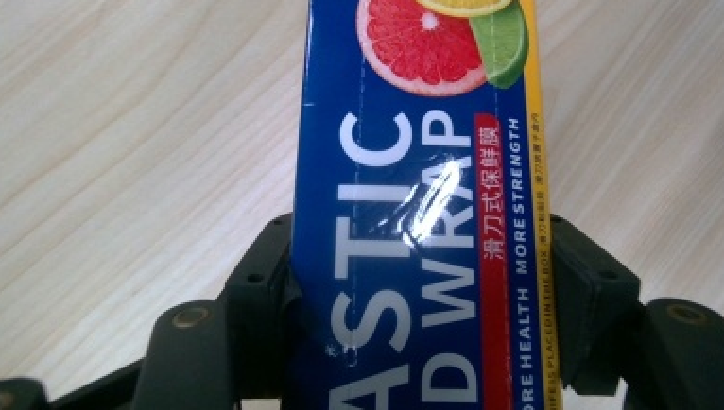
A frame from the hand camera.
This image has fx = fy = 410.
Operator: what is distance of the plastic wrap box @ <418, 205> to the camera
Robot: 0.087 meters
